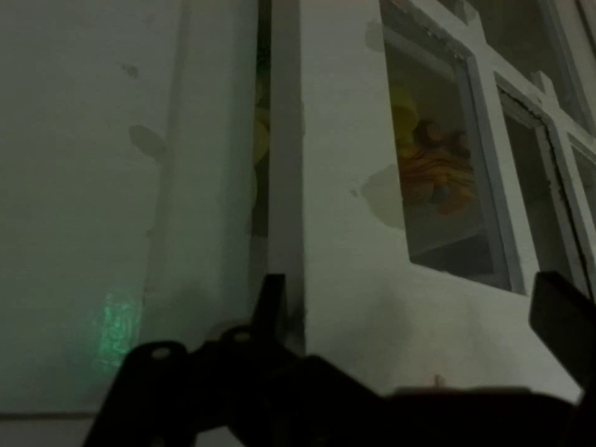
- So how far is pixel x=176, y=67 from pixel x=90, y=395?
[A] 20.6 cm [B] 7.5 cm [C] 4.6 cm [D] 12.5 cm
- [D]
- Pixel x=352, y=184 is how far from the camera?
[A] 74.8 cm [B] 18.7 cm [C] 37.4 cm [D] 149.5 cm
- [B]
- pixel x=176, y=67 or pixel x=6, y=39 nearer to camera
[A] pixel x=176, y=67 [B] pixel x=6, y=39
- [B]
- How far from the camera would you say pixel x=90, y=395 is?
[A] 23.6 cm [B] 13.3 cm
- [B]
- Compute the norm of the vector from pixel x=447, y=353 to pixel x=210, y=333.
[A] 16.6 cm [B] 9.6 cm [C] 5.6 cm [D] 28.5 cm
- [B]
- Checking: how far is pixel x=447, y=353 from my camera right now?
[A] 18.5 cm [B] 9.6 cm
- [A]
- Need depth of pixel x=165, y=23 from the camera.
[A] 18.9 cm [B] 11.3 cm
- [A]
